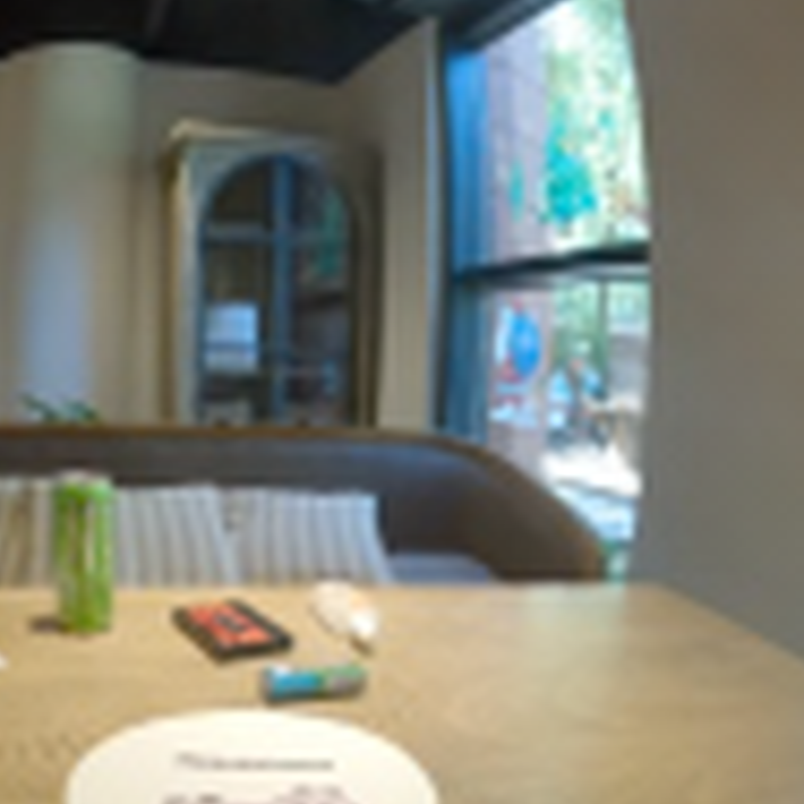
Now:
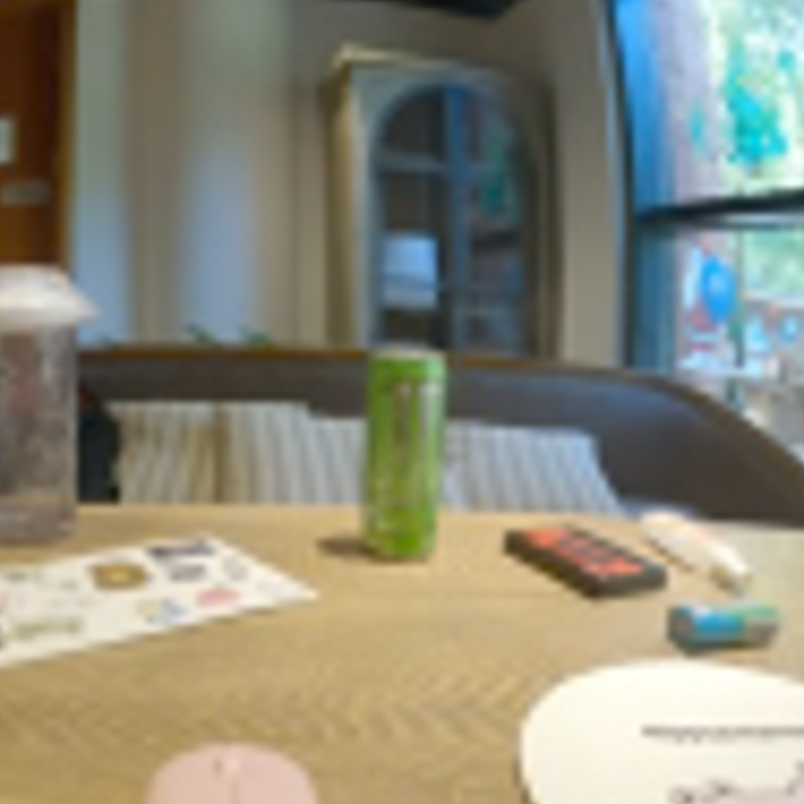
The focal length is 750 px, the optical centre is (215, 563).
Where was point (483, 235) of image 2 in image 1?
[309, 297]
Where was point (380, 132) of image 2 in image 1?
[209, 204]
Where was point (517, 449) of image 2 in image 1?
[295, 513]
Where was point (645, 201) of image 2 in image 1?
[463, 261]
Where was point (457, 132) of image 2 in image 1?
[284, 201]
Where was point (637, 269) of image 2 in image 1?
[451, 327]
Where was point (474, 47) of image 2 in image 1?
[311, 114]
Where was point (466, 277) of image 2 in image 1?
[286, 341]
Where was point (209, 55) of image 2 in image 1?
[56, 129]
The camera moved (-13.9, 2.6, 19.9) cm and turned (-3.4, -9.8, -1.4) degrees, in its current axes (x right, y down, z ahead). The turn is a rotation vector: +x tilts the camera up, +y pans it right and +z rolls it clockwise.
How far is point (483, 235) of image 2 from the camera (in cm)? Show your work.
Same point in image 1: (309, 297)
Lens distortion: too large to triangulate
Depth ≈ 266.7 cm
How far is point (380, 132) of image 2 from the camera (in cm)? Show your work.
Same point in image 1: (209, 204)
Lens distortion: too large to triangulate
Depth ≈ 236.9 cm
